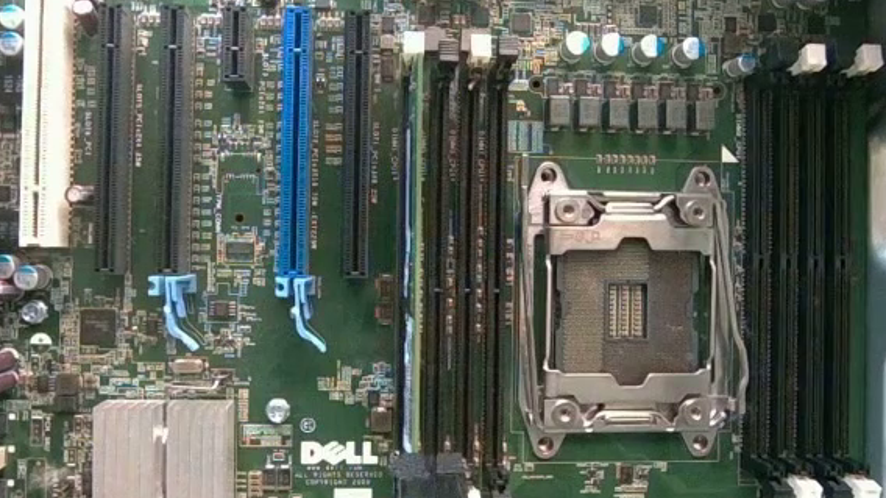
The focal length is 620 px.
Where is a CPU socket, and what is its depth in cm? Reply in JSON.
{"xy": [629, 342], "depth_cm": 21.7}
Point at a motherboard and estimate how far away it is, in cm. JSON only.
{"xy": [359, 191], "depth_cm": 21.1}
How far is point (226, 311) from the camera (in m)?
0.21
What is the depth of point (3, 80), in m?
0.21
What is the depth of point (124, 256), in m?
0.21
